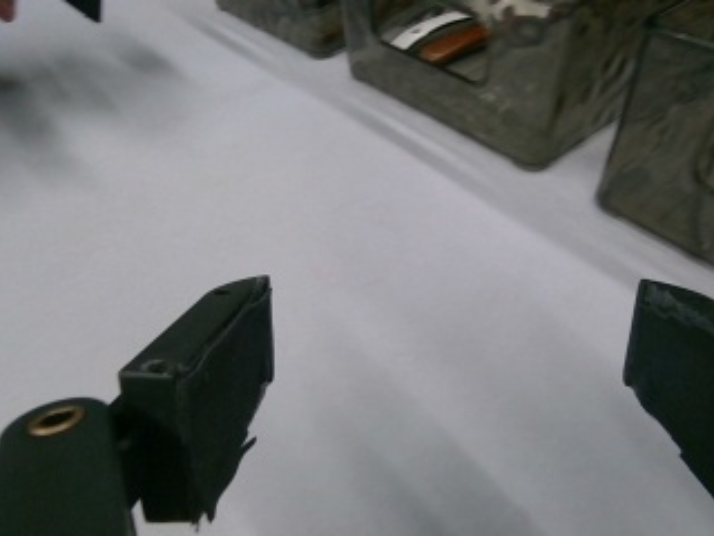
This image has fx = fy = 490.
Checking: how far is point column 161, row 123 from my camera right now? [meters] I'd say 0.291 m.
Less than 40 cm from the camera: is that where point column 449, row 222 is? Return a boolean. True
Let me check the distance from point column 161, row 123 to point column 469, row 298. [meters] Looks like 0.213 m.
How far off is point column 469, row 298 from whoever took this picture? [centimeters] Approximately 17.8 cm.
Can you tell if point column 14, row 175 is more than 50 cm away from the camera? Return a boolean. False
